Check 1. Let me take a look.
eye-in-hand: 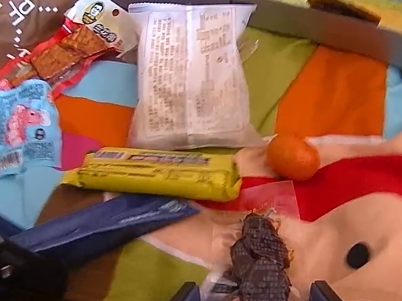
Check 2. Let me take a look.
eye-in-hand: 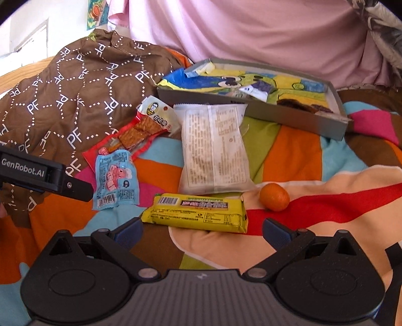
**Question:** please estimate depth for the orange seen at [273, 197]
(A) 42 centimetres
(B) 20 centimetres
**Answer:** B

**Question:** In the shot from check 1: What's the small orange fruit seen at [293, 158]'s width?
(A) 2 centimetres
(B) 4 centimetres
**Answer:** B

